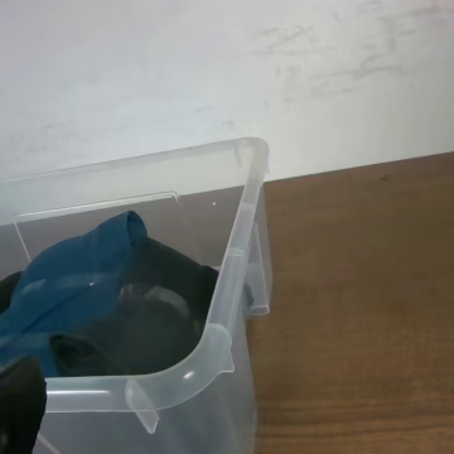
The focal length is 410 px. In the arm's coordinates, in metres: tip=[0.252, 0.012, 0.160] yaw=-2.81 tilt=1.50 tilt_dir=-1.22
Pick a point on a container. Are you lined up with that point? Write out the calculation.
Container: at (217, 341)
Going straight down, the gripper lands: below the picture
Gap right in the picture ≈ -0.018 m
Gap up in the picture ≈ 0.055 m
Picture right, in the arm's axes = (cos(yaw), sin(yaw)) = (cos(-2.81), sin(-2.81)) = (-0.946, -0.326)
Picture up, in the arm's axes = (-sin(yaw), cos(yaw)) = (0.326, -0.946)
Move = gap right × picture right + gap up × picture up = -0.018 × (-0.946, -0.326) + 0.055 × (0.326, -0.946) = (0.035, -0.046) m
New position = tip + move = (0.252, 0.012) + (0.035, -0.046) = (0.287, -0.034) m
Length of the move = √(0.035² + (-0.046)²) = 0.058 m
Lined up (within 0.02 m)? 0.058 ≥ 0.02, so no
